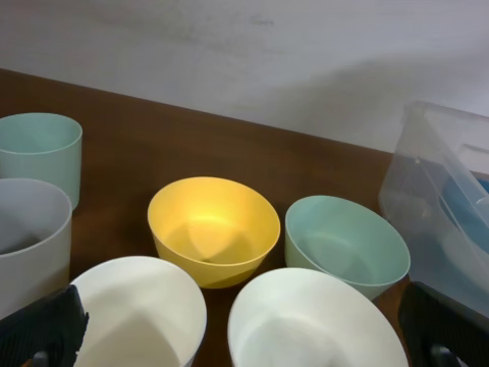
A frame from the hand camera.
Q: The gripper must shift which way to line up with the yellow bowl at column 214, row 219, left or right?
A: Easy: left.
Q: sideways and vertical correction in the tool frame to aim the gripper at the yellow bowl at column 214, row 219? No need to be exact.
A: It's 3 centimetres to the left and 12 centimetres down in the gripper's frame.
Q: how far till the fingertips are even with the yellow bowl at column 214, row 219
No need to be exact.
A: That'd be 24 centimetres.
